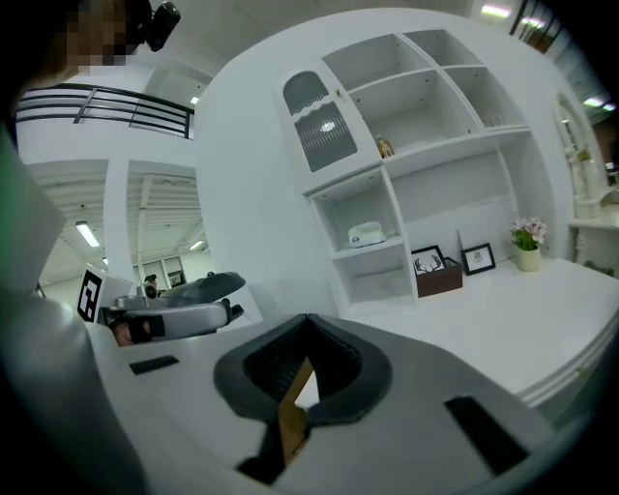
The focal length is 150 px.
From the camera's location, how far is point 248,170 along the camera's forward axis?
977 millimetres

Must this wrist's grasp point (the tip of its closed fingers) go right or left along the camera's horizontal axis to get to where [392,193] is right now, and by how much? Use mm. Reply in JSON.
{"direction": "right", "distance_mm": 265}

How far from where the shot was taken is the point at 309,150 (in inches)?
19.27

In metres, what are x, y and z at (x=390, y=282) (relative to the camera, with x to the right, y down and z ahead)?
(0.390, 0.186, 0.646)

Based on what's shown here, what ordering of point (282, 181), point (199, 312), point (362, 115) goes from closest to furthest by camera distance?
1. point (199, 312)
2. point (362, 115)
3. point (282, 181)

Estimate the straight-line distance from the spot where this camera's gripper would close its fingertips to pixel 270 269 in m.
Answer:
0.951

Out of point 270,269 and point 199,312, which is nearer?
point 199,312

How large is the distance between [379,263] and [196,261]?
628.3cm

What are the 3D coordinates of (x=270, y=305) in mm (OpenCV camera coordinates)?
(-310, 482, 1075)

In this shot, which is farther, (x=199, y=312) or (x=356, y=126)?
(x=356, y=126)

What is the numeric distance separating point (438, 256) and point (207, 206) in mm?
1863

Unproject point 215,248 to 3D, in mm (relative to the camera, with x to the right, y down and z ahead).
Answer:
(-960, 44, 1331)

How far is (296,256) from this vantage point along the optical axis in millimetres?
891

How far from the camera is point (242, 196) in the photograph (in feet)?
3.403

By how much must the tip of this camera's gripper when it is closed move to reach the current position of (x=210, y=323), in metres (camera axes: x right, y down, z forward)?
(-0.086, 0.021, 0.005)

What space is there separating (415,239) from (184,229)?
194.04 inches

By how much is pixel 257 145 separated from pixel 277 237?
0.688 metres

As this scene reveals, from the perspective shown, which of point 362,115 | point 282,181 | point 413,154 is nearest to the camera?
point 413,154

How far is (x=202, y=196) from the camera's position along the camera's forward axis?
134.5 centimetres

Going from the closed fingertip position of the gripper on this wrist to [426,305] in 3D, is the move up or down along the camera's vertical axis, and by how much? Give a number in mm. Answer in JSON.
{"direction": "down", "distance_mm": 160}

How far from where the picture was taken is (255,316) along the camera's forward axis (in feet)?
2.828

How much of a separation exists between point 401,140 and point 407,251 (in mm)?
537

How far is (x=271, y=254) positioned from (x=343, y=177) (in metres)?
0.712

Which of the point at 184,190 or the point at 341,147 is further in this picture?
the point at 184,190

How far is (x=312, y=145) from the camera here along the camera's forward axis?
0.482 meters

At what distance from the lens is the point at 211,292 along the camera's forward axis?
64.7cm

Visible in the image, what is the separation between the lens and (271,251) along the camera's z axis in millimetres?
979
